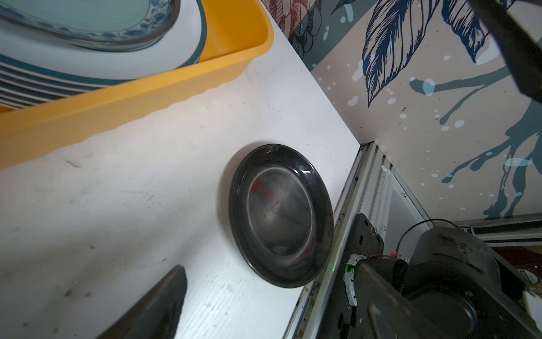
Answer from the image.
- From the wrist camera view, how far is the yellow plastic bin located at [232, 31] from the fingertips (cm)? A rough figure will do.
- 27 centimeters.
- Along the gripper's pointing direction, would the plain black plate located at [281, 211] lie beyond a 5 centimeters advance? (yes/no)
- Yes.
- can u tell if the plain black plate is left or right of gripper
- Right.
